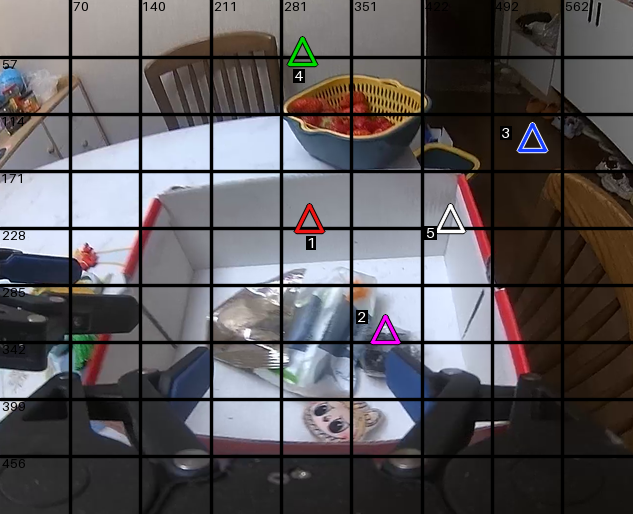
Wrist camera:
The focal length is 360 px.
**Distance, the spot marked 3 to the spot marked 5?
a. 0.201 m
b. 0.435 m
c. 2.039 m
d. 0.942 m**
c

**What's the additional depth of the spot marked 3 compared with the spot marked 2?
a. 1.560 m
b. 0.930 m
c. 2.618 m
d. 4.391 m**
a

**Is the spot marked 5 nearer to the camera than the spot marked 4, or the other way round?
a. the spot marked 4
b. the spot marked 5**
b

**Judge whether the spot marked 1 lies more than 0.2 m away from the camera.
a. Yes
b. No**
a

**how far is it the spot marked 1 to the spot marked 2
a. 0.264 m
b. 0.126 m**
b

